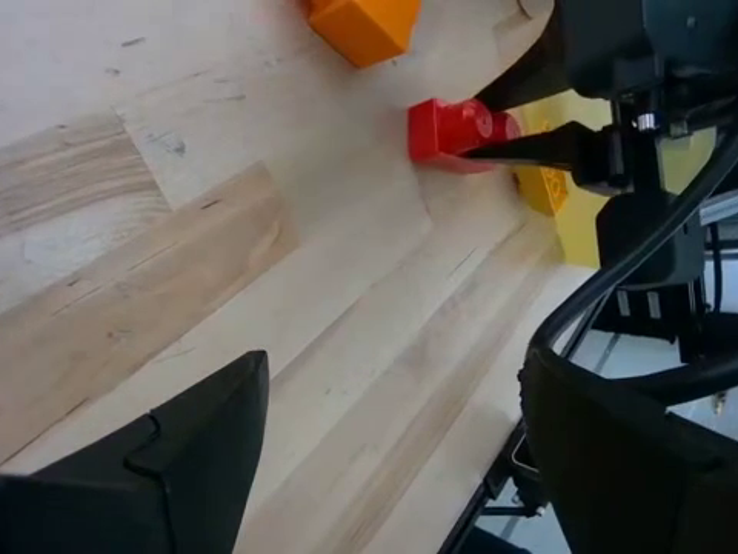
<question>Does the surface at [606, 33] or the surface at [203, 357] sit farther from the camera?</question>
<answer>the surface at [203, 357]</answer>
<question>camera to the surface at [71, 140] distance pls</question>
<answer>16.5 centimetres</answer>
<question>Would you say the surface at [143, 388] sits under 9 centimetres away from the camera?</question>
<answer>no</answer>
